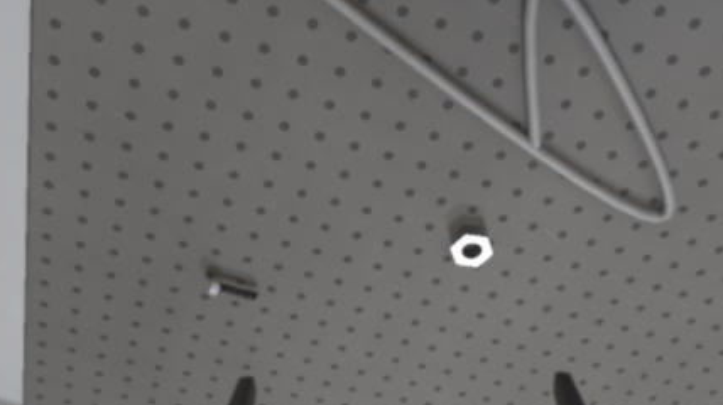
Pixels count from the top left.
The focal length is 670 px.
In the photo, the nut is found to the right of the gripper.
The camera is separated from the bolt by 313mm.
In the photo, the bolt is found to the left of the gripper.
Along the gripper's pointing direction, the nut lies ahead of the fingertips by 159mm.
Centering the tool tip on the point at <517, 127> calls for a sideways translation of 49mm right.
The point at <233, 265> lies roughly 206mm from the fingertips.
